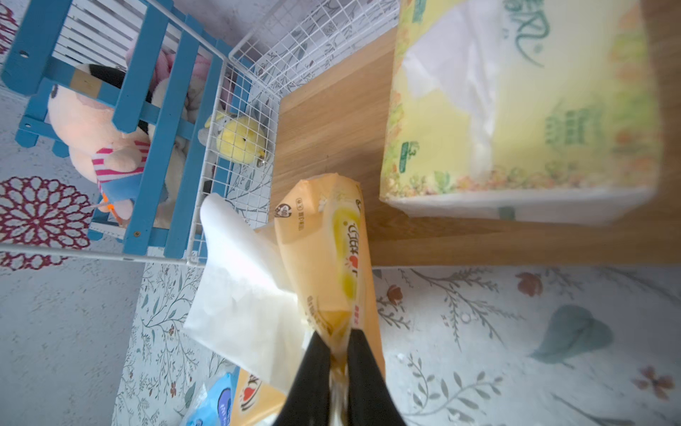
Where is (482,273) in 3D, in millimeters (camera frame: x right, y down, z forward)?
(87, 36, 143)

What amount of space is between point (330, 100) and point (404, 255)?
0.533 ft

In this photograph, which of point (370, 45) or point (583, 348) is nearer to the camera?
point (583, 348)

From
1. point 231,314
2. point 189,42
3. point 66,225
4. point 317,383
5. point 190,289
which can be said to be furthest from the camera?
point 66,225

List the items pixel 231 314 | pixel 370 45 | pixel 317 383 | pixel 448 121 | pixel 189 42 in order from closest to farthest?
pixel 317 383, pixel 448 121, pixel 231 314, pixel 370 45, pixel 189 42

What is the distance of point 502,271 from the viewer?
0.448ft

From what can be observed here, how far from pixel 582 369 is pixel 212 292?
0.618 ft

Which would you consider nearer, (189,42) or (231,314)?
(231,314)

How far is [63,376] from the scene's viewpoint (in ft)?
1.528

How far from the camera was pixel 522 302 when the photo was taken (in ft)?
0.421

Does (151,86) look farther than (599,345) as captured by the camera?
Yes

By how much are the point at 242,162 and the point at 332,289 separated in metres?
0.266

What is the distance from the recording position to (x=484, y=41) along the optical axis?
95 mm

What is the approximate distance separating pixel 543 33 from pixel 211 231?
0.609 ft

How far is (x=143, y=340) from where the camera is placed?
432 mm

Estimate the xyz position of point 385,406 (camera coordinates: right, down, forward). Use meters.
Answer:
(0.012, 0.046, 0.060)

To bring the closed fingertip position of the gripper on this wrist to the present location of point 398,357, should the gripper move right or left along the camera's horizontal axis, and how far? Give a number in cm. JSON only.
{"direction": "right", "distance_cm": 4.1}

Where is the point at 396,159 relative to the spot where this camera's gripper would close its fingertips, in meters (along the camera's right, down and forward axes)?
(0.030, -0.074, 0.028)

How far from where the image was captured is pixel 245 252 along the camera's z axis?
0.136 m

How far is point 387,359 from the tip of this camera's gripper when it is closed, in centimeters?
9.1

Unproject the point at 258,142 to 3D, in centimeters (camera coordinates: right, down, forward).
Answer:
(-9.8, -7.8, 29.8)

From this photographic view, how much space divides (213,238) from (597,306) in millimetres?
206

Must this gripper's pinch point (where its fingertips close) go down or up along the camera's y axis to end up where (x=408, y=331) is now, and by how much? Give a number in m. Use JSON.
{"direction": "down", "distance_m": 0.026}

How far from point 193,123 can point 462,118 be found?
13.92 inches

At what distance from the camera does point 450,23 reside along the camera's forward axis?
0.097m

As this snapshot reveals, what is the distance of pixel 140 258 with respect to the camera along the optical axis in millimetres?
274

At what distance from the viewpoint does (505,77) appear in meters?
0.093
